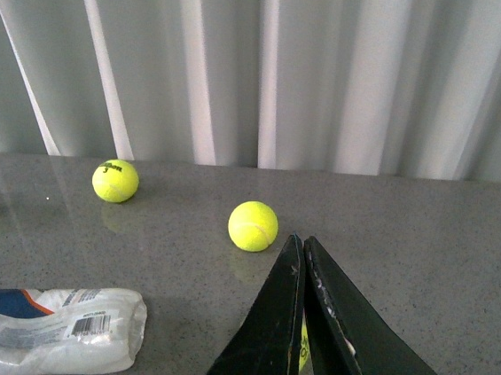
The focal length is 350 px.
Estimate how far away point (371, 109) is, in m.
0.62
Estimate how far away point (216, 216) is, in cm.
55.4
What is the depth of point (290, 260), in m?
0.09
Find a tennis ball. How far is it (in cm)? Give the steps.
Position in the image: (116, 179)
Opposite edges: (115, 160), (115, 202)
Span in pixels = 202 - 160 = 42 px
True span ≈ 6.7 cm
Distance = focal length * true span / span in pixels = 350 * 6.7 / 42 = 55.8 cm
